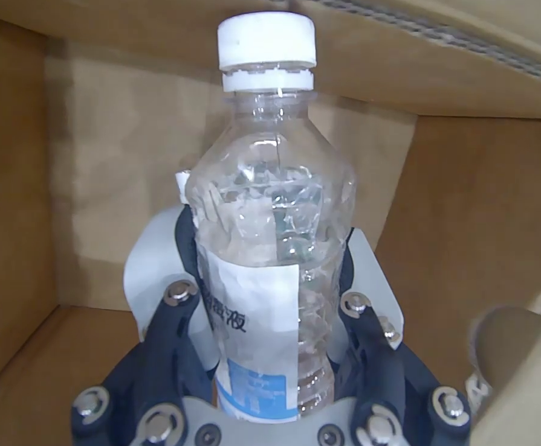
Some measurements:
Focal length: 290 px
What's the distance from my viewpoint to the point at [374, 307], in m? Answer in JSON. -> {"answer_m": 0.093}
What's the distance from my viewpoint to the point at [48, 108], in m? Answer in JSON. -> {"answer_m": 0.213}
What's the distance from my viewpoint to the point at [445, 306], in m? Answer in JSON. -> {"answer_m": 0.197}
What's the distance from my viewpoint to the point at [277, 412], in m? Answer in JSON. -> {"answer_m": 0.116}
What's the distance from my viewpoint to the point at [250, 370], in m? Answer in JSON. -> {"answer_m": 0.109}
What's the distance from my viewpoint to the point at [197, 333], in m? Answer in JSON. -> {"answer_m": 0.093}
